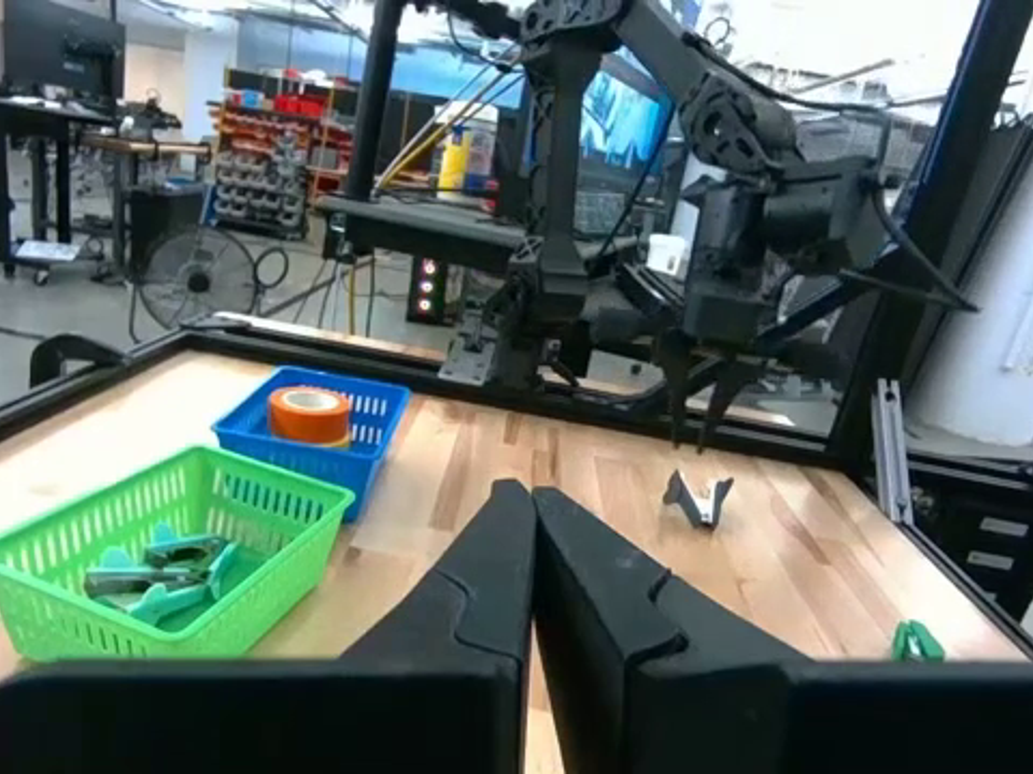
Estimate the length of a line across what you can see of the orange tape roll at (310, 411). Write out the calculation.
Real size ≈ 5.8 cm
Edges: (270, 417), (347, 417)
Apparent size = 347 - 270 = 77 px
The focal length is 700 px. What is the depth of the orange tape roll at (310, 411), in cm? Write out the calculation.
Distance = focal length × real size / apparent size = 700 × 5.8 / 77 = 52.7 cm
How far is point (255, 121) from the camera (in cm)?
392.1
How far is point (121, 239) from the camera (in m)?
3.471
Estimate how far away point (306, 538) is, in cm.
34.8
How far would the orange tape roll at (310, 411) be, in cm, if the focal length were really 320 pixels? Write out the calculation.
Distance = focal length × real size / apparent size = 320 × 5.8 / 77 = 24.1 cm
